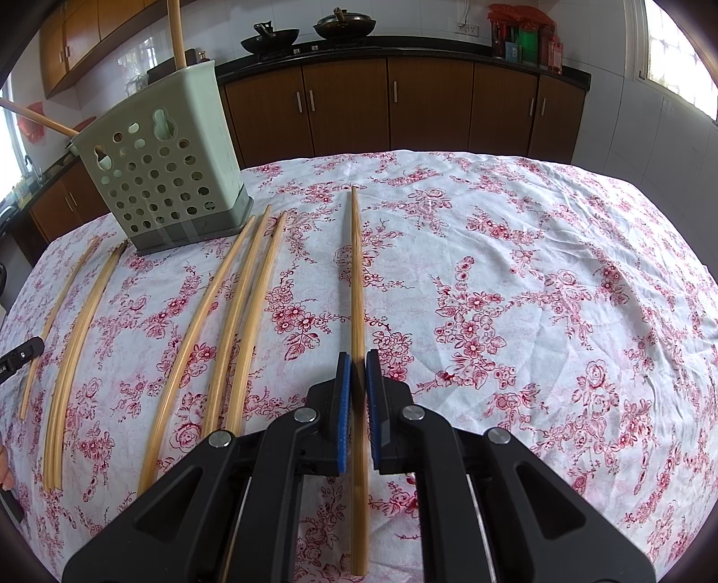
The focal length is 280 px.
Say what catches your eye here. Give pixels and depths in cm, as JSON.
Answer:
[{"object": "floral bench", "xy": [539, 291], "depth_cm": 15.2}, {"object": "green holder", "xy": [166, 179], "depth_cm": 16.2}]

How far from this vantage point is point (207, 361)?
136 mm

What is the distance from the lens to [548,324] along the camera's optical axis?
0.135 m

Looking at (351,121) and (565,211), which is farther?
(351,121)

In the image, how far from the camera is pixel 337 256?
0.603 ft

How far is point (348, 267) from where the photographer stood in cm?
17.7

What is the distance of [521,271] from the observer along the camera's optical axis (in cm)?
16.4

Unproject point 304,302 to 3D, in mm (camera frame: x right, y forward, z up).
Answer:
(-31, 159, -6)

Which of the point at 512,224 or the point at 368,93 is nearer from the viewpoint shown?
the point at 512,224

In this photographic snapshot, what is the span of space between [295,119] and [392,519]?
1.388 meters

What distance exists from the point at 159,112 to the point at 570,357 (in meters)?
0.296

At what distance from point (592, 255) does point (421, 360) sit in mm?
177

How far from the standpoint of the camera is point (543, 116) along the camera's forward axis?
1.013 m

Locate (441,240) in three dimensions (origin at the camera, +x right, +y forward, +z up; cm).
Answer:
(5.9, 19.0, 3.7)

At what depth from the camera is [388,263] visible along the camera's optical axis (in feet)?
0.581

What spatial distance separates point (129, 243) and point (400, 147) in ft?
4.242

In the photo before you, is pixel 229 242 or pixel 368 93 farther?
pixel 368 93

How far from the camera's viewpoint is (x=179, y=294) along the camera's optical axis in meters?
0.172
